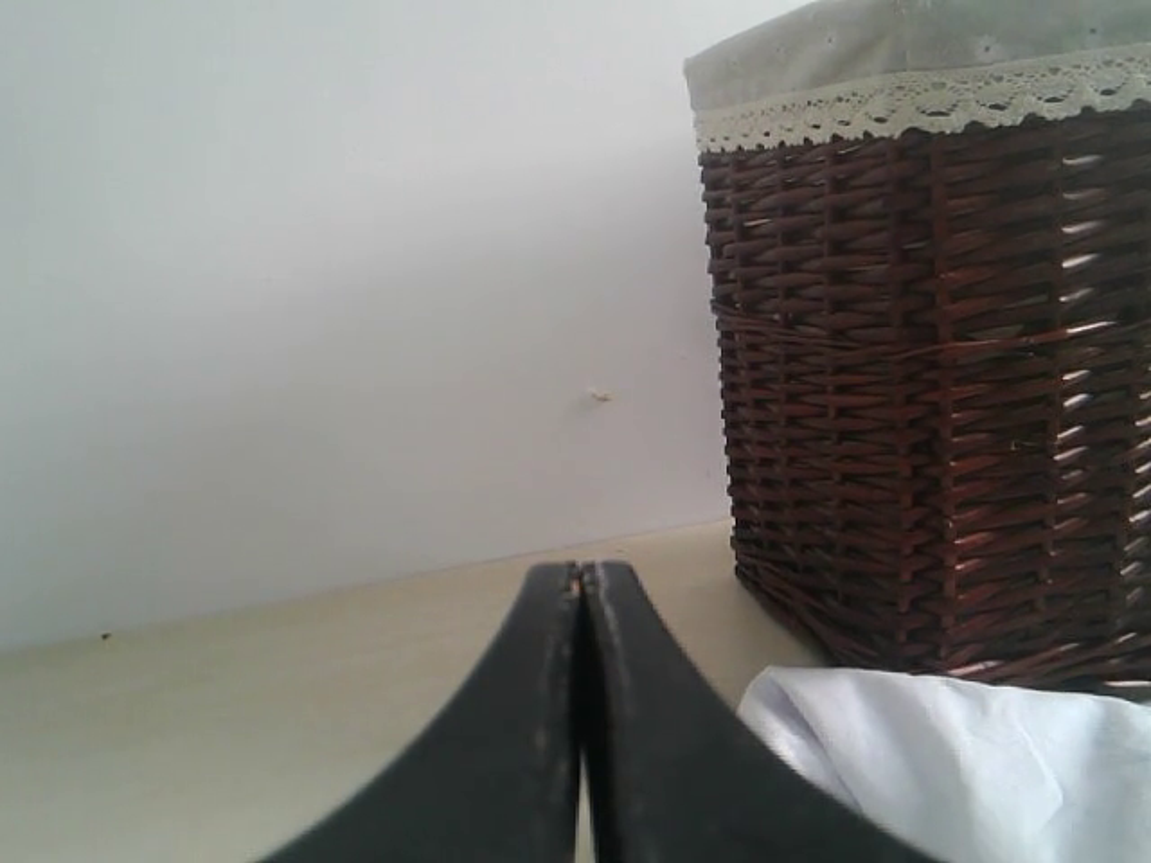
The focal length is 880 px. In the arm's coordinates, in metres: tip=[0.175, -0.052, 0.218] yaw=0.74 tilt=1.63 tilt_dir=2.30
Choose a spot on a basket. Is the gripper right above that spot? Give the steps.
Basket: at (932, 270)
Where the gripper would land: below the picture
Error right in the picture: about 0.158 m
Error up in the picture: about 0.287 m
Picture right, in the arm's axes = (cos(yaw), sin(yaw)) = (cos(0.74), sin(0.74)) = (0.738, 0.674)
Picture up, in the arm's axes = (-sin(yaw), cos(yaw)) = (-0.674, 0.738)
Move = error right * picture right + error up * picture up = 0.158 * (0.738, 0.674) + 0.287 * (-0.674, 0.738) = (-0.077, 0.318) m
New position = tip + move = (0.175, -0.052) + (-0.077, 0.318) = (0.098, 0.266) m
Length of the move = sqrt((-0.077)^2 + 0.318^2) = 0.327 m
Lined up (within 0.02 m)? 0.327 >= 0.02, so no
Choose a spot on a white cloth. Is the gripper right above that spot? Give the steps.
White cloth: at (981, 774)
Where the gripper would land: below the picture
Error right in the picture: about 0.140 m
Error up in the picture: about 0.177 m
Picture right, in the arm's axes = (cos(yaw), sin(yaw)) = (cos(0.74), sin(0.74)) = (0.738, 0.674)
Picture up, in the arm's axes = (-sin(yaw), cos(yaw)) = (-0.674, 0.738)
Move = error right * picture right + error up * picture up = 0.140 * (0.738, 0.674) + 0.177 * (-0.674, 0.738) = (-0.016, 0.225) m
New position = tip + move = (0.175, -0.052) + (-0.016, 0.225) = (0.159, 0.173) m
Length of the move = sqrt((-0.016)^2 + 0.225^2) = 0.226 m
Lined up (within 0.02 m)? 0.226 >= 0.02, so no
